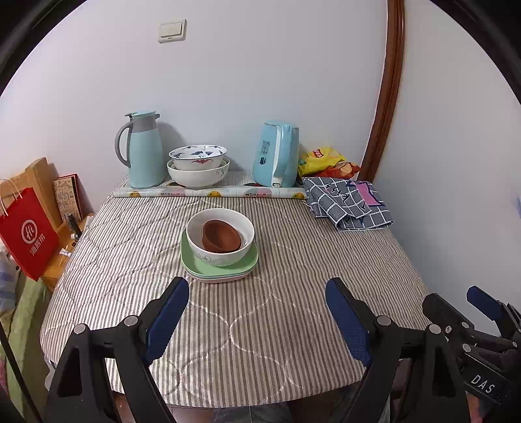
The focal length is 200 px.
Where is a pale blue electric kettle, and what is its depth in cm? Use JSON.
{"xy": [276, 154], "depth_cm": 54.7}
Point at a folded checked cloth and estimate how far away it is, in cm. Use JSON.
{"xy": [347, 203], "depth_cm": 55.1}
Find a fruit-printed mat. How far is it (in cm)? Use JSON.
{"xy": [208, 192], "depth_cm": 54.6}
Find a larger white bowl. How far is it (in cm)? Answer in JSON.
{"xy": [198, 174], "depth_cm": 50.8}
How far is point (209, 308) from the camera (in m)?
0.31
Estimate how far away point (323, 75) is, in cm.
52.5
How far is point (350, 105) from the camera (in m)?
0.60
